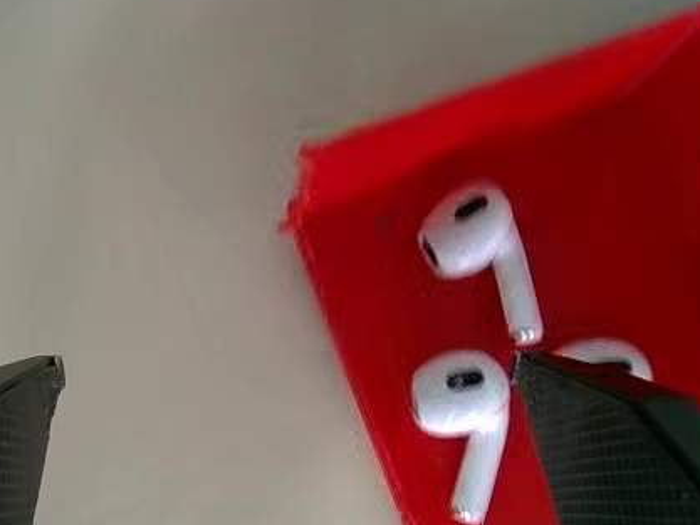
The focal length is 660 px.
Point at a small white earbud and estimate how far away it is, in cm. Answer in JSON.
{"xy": [459, 389], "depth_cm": 15.6}
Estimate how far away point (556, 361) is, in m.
0.097
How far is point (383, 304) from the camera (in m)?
0.169
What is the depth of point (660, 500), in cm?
6.8
